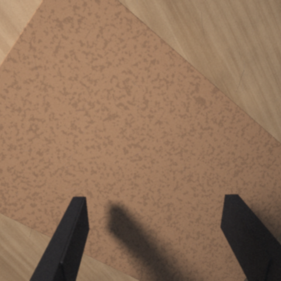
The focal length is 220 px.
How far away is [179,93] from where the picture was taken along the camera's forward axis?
0.14m

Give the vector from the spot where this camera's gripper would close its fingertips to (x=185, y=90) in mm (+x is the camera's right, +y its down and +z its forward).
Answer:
(20, -70, 18)

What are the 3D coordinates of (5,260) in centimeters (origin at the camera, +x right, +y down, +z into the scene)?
(-12.8, 11.3, 20.4)

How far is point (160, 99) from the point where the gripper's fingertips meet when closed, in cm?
6.6

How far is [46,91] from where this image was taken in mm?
120

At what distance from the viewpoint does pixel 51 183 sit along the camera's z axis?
0.428 ft

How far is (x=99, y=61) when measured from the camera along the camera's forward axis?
123 millimetres

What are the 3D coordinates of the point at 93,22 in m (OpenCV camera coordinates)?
(-0.026, -0.064, 0.118)

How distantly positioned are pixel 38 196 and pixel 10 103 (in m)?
0.06

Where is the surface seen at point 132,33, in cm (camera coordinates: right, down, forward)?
(-0.4, -6.1, 12.3)

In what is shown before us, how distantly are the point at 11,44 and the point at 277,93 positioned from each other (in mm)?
251

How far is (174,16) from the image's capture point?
7.54 inches

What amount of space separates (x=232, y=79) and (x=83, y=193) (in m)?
0.17

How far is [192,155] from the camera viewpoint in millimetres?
146

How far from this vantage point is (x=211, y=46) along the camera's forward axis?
204 millimetres

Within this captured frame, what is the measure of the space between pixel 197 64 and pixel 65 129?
14.0 centimetres

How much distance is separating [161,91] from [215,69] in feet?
0.34

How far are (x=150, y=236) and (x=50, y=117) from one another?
0.10 m

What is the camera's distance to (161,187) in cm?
14.6

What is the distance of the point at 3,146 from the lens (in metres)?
0.12
